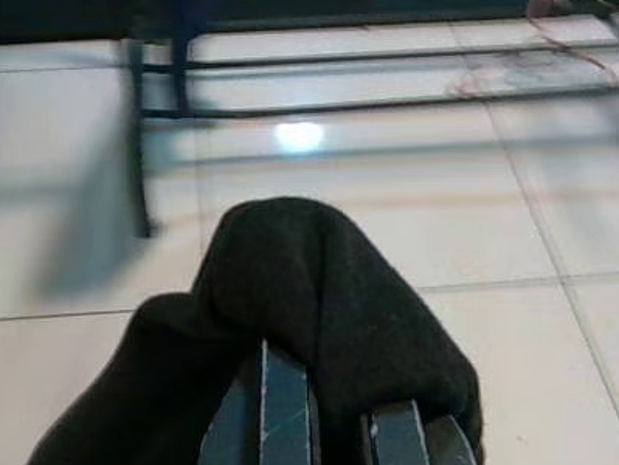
Between the spot at (297,179) and the crumpled black cloth garment at (300,329), the one more in the foreground is the crumpled black cloth garment at (300,329).
The estimated depth of the spot at (548,185) from the camera is 41.7 inches.
The camera sees the spot at (486,303) at a depth of 36.3 inches.
The distance between the camera and the spot at (413,396) comes out to 3.2 inches.
Of the spot at (483,265) and the spot at (379,464), the lower depth value goes to the spot at (379,464).
Relative to the camera, the spot at (320,315) sits at a depth of 3.5 inches.
The 3D distance between the spot at (379,464) and the crumpled black cloth garment at (300,329) comes to 0.9 inches.
